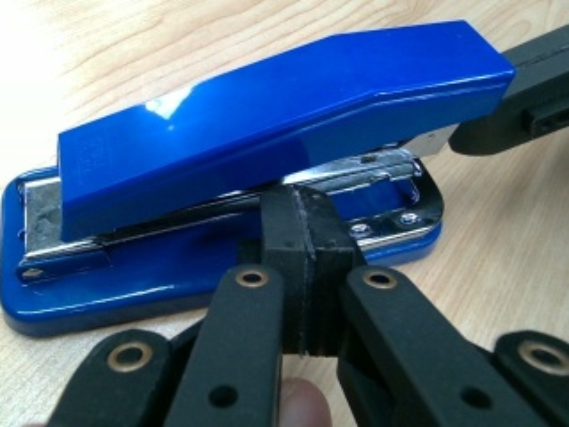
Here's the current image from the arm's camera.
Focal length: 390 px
What's the 3D distance the blue stapler seen at 276,116 to the surface at 530,306? Answer in a sentence.
The actual distance between the blue stapler seen at 276,116 and the surface at 530,306 is close to 10.9 centimeters.
please estimate depth for the blue stapler seen at 276,116
Answer in a sentence.
The camera is separated from the blue stapler seen at 276,116 by 8.4 centimeters.
What's the difference between how far the surface at 530,306 is and how far the surface at 219,114 is from the camera? Answer in a sentence.
The depth of the surface at 530,306 exceeds that of the surface at 219,114 by 4.6 centimeters.
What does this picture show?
It shows a black gripper in front of a blue stapler on a light wood-grain surface.
What's the camera depth reading for the surface at 527,198? Answer in a sentence.
The distance between the lens and the surface at 527,198 is 16.2 centimeters.
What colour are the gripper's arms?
Black
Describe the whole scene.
A shiny blue stapler with metal parts sits on a light wood-grain surface. A black gripper with jointed arms reaches in from the bottom, with its jaws in front of the stapler, and a fingertip shows at the bottom edge. Another dark object is at the right, by the back end of the stapler.
